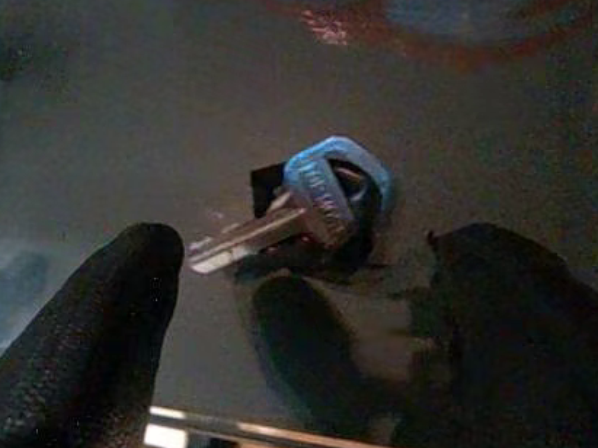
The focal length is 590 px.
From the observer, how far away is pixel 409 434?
142 millimetres

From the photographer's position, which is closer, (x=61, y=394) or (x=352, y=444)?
(x=61, y=394)

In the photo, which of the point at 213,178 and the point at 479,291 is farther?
the point at 213,178

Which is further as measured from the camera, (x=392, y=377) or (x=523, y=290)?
(x=392, y=377)

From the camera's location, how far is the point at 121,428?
0.235 ft

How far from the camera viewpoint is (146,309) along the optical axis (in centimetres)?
8.1

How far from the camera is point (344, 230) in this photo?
0.403 ft

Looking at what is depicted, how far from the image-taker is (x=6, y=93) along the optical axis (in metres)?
0.183

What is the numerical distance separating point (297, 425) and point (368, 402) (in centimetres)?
1.9

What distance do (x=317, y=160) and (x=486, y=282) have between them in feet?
0.175

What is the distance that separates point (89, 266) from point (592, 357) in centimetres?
6.5

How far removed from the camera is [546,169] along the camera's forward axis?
147 mm

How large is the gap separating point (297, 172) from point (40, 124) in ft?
0.316

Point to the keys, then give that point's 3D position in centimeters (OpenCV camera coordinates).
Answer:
[303,202], at (0.1, -0.5, 12.6)

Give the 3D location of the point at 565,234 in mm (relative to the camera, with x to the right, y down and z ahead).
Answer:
(63, 2, 145)

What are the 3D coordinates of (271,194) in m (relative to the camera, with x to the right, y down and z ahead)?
(-0.006, -0.007, 0.130)

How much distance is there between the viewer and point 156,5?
0.584 feet

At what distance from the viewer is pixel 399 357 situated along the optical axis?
14.3 cm
